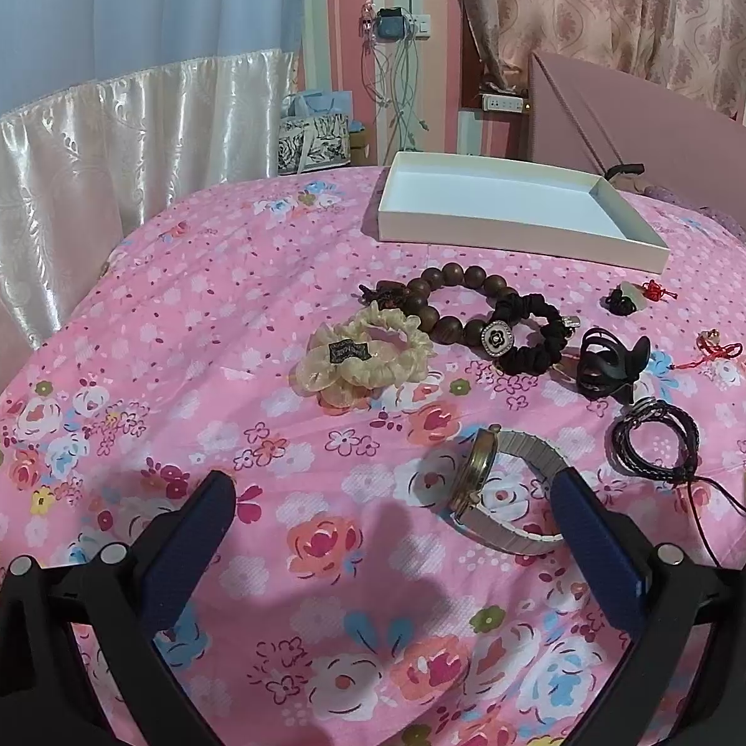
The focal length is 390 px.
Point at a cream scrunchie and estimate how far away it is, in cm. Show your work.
Location: (388, 367)
Endpoints: (295, 376), (423, 332)
Apparent span = √((423 - 295)² + (376 - 332)²) = 135 px
Physical span ≈ 9.0 cm
Distance = focal length × physical span / apparent span = 390 × 9.0 / 135 = 26.0 cm
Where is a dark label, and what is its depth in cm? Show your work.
Location: (340, 350)
Endpoints: (329, 353), (367, 347)
Apparent span = √((367 - 329)² + (353 - 347)²) = 38 px
Physical span ≈ 2.5 cm
Distance = focal length × physical span / apparent span = 390 × 2.5 / 38 = 25.7 cm
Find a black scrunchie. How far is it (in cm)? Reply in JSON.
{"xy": [513, 307], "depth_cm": 26.6}
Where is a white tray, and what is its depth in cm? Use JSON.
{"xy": [471, 201], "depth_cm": 45.8}
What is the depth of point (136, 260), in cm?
37.1
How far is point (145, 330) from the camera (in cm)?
26.4
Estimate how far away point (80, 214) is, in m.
0.32
